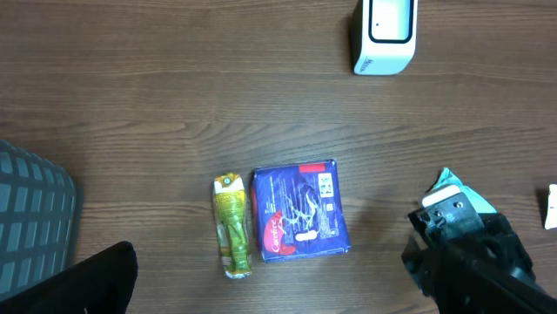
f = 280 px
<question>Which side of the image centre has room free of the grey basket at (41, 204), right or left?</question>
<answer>right</answer>
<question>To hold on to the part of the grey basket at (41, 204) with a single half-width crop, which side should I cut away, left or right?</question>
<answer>right</answer>
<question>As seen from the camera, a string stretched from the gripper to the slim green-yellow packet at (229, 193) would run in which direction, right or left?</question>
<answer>left</answer>
